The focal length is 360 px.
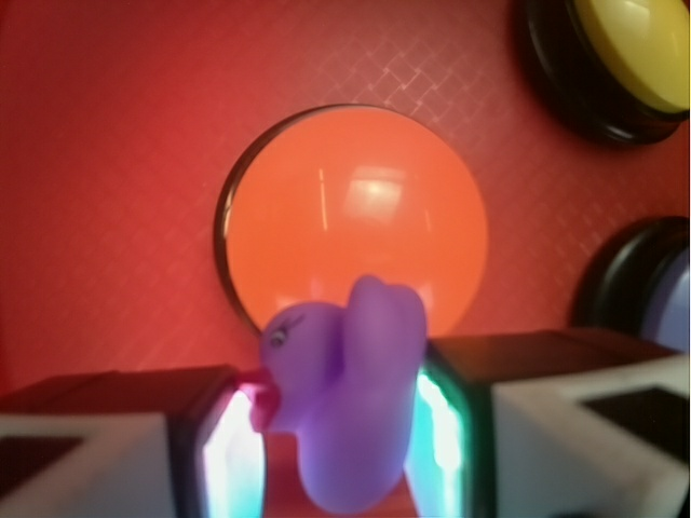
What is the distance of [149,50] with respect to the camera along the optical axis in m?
0.12

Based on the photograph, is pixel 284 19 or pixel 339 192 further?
pixel 284 19

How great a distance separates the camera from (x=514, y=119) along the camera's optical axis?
12.8 cm

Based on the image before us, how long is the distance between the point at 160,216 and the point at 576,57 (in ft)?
0.48

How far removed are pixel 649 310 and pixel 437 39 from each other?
116 millimetres

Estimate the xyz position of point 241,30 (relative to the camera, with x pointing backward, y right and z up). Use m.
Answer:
(-0.117, -0.030, 0.080)

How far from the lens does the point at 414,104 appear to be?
0.409 ft

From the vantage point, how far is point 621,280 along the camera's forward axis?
4.54 inches

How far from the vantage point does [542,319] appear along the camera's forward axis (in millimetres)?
136

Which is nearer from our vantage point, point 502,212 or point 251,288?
point 251,288

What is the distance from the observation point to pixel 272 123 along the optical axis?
0.12 meters

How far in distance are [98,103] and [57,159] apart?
0.079ft

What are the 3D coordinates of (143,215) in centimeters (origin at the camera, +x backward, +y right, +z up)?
(-12.0, -6.4, 1.7)

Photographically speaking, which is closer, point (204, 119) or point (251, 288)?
point (251, 288)

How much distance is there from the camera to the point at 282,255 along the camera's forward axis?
8.9 cm

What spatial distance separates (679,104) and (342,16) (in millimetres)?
115

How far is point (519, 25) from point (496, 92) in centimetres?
2.9

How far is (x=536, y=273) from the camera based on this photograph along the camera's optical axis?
0.13m

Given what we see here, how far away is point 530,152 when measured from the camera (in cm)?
13.0

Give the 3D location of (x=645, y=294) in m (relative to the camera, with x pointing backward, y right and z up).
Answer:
(-0.107, 0.103, -0.010)

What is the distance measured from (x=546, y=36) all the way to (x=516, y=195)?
0.05m
